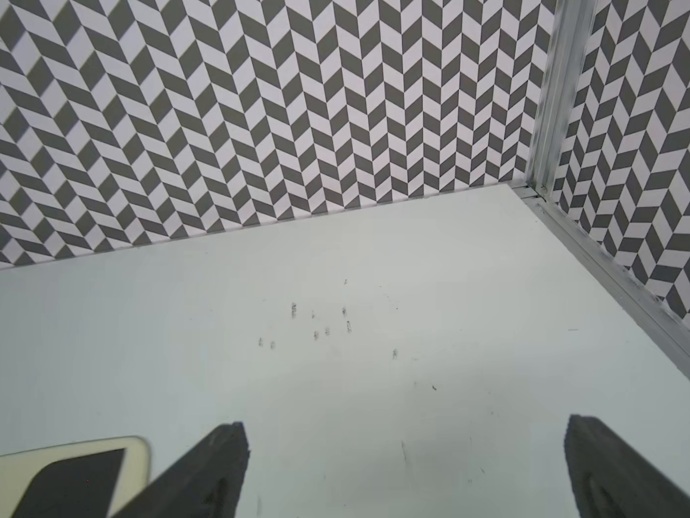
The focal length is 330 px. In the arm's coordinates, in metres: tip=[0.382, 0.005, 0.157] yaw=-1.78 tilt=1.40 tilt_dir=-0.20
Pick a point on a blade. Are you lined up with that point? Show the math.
Blade: at (74, 478)
Going straight down, the gripper lands: below the picture
Offset right in the picture ≈ -0.220 m
Offset up in the picture ≈ 0.044 m
Picture right, in the arm's axes = (cos(yaw), sin(yaw)) = (cos(-1.78), sin(-1.78)) = (-0.208, -0.978)
Picture up, in the arm's axes = (-sin(yaw), cos(yaw)) = (0.978, -0.208)
Move = offset right * picture right + offset up * picture up = -0.220 * (-0.208, -0.978) + 0.044 * (0.978, -0.208) = (0.089, 0.206) m
Target = tip + move = (0.382, 0.005) + (0.089, 0.206) = (0.471, 0.211) m
Distance to move = sqrt(0.089^2 + 0.206^2) = 0.224 m
Lined up (within 0.02 m)? 0.224 >= 0.02, so no
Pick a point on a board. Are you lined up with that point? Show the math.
Board: at (135, 453)
Going straight down, the gripper lands: below the picture
Offset right in the picture ≈ -0.185 m
Offset up in the picture ≈ 0.059 m
Picture right, in the arm's axes = (cos(yaw), sin(yaw)) = (cos(-1.78), sin(-1.78)) = (-0.208, -0.978)
Picture up, in the arm's axes = (-sin(yaw), cos(yaw)) = (0.978, -0.208)
Move = offset right * picture right + offset up * picture up = -0.185 * (-0.208, -0.978) + 0.059 * (0.978, -0.208) = (0.096, 0.169) m
Target = tip + move = (0.382, 0.005) + (0.096, 0.169) = (0.478, 0.174) m
Distance to move = sqrt(0.096^2 + 0.169^2) = 0.194 m
Lined up (within 0.02 m)? 0.194 >= 0.02, so no
